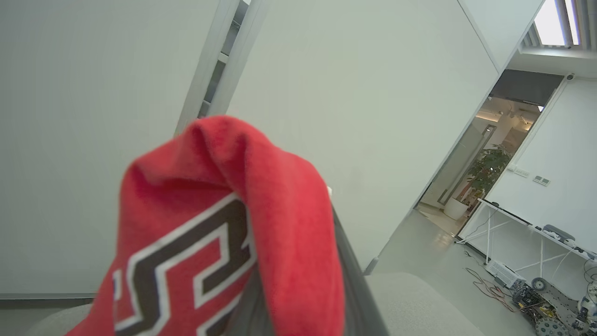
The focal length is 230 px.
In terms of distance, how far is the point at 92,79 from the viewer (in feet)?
1.333

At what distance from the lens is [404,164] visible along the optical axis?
91.1cm

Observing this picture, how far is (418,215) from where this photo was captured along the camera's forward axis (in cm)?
355.4

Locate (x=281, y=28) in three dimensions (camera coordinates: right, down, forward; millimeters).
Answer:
(-35, -305, 497)

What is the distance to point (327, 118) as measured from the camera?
2.152 feet

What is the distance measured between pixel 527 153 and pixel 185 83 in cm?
378.0

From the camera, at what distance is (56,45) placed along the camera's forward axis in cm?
36.1

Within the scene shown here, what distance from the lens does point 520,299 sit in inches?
80.46

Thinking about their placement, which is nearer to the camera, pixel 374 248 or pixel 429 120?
pixel 429 120

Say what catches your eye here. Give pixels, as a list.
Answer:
- numbered garment (201, 242)

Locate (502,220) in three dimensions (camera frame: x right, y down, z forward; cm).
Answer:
(255.4, 66.5, 276.2)

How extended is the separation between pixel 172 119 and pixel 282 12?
333 millimetres

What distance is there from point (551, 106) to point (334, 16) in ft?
11.790

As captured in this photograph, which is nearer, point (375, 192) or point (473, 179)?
point (375, 192)

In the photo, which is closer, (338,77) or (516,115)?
(338,77)

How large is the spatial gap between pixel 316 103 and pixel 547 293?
299.0cm

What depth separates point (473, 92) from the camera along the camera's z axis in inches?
35.68

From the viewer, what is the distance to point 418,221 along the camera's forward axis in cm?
326.9
